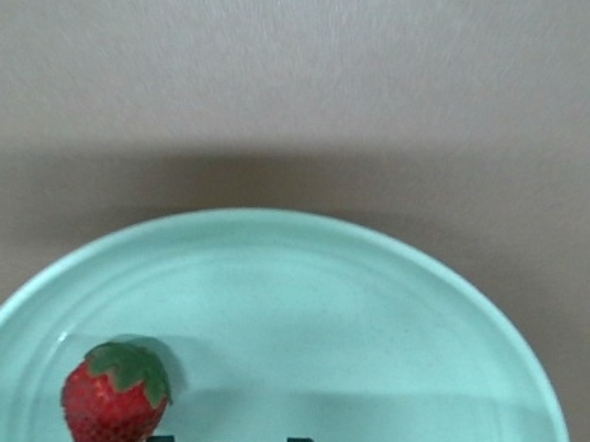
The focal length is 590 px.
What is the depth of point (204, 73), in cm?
17.3
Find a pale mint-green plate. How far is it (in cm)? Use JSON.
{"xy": [306, 326], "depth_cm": 18.9}
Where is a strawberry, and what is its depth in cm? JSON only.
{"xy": [117, 391], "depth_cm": 16.8}
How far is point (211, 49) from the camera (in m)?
0.171
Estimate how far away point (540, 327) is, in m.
0.192
